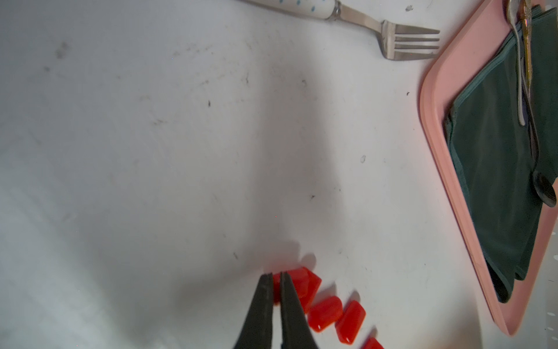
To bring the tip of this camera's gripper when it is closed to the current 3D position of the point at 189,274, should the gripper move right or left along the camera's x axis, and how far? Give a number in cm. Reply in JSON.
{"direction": "left", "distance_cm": 3.9}

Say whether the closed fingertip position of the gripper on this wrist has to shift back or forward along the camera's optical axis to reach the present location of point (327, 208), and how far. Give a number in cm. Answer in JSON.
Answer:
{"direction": "forward", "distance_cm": 2.6}

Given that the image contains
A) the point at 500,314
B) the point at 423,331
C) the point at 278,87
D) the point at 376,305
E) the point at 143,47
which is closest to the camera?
the point at 143,47

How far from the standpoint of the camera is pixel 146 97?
0.08m

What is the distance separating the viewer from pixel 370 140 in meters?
0.13

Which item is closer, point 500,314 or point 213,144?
point 213,144

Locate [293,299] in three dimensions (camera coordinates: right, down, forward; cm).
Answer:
(0.7, 4.7, 7.6)

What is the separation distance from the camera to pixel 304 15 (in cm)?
10.4

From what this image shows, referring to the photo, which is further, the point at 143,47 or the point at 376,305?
the point at 376,305

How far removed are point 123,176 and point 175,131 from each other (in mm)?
25

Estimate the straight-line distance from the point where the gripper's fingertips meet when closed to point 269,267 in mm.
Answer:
12

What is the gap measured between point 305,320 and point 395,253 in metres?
0.12

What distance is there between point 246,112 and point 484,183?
252mm

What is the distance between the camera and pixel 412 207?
16.3cm

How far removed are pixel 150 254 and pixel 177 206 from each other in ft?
0.07

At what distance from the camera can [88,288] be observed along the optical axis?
72 millimetres

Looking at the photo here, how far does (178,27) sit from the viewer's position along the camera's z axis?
7.9 cm

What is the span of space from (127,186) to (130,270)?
0.103 feet

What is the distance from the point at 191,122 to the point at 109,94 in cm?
2.8

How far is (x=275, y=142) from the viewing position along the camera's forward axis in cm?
10.2

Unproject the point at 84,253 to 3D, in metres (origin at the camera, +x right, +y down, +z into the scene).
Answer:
(-0.070, 0.028, 0.071)

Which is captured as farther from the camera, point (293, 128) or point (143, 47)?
point (293, 128)

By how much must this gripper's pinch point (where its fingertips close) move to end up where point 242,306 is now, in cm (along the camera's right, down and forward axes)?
(-1.8, 1.5, 0.6)

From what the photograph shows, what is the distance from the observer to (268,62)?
9.8 cm

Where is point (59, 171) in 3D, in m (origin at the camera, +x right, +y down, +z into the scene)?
(-0.074, 0.000, 0.067)

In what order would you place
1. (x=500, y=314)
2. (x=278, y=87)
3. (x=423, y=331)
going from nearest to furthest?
(x=278, y=87) → (x=423, y=331) → (x=500, y=314)

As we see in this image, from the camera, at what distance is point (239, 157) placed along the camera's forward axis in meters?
0.09
